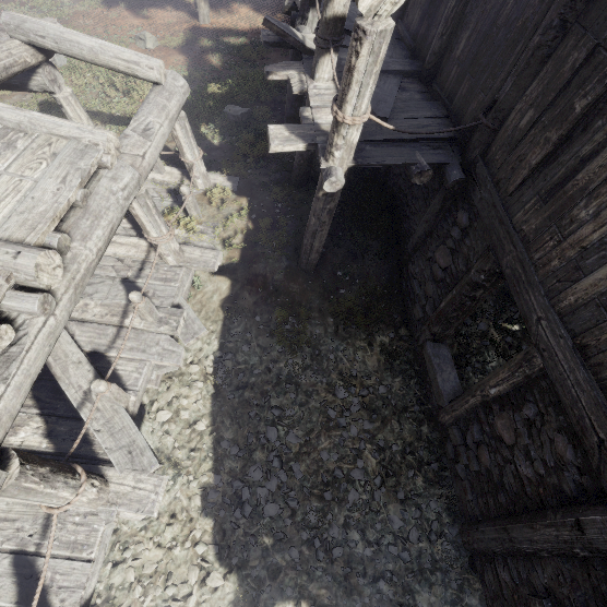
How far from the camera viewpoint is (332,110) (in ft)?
15.2

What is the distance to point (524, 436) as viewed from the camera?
4355 mm

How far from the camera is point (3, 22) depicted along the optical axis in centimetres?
556

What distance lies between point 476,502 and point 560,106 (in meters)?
5.34

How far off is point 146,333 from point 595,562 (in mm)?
6469

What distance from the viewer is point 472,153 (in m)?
5.28

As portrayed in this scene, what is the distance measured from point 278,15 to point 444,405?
57.8 ft

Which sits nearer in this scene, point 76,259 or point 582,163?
point 582,163

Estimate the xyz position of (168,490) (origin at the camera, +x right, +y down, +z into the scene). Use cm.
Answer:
(-236, 326, 610)

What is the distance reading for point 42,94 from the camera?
10.8 m

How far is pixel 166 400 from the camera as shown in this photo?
6636 millimetres

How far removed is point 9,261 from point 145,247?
3.71 metres

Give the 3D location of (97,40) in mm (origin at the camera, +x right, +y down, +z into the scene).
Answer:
(-3518, -4489, 5825)

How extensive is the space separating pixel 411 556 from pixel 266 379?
3905 mm

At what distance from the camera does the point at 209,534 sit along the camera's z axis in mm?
5913

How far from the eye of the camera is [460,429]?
5.70m

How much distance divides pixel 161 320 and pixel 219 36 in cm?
1327

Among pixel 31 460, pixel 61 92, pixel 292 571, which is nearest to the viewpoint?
pixel 31 460

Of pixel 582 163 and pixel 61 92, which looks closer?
pixel 582 163

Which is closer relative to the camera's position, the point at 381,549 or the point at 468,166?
the point at 468,166

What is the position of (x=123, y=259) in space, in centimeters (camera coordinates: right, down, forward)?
(-363, -90, 697)

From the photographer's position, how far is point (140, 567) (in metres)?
5.66

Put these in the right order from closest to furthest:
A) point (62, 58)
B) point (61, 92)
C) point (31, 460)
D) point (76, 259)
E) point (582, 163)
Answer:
point (31, 460) → point (582, 163) → point (76, 259) → point (61, 92) → point (62, 58)
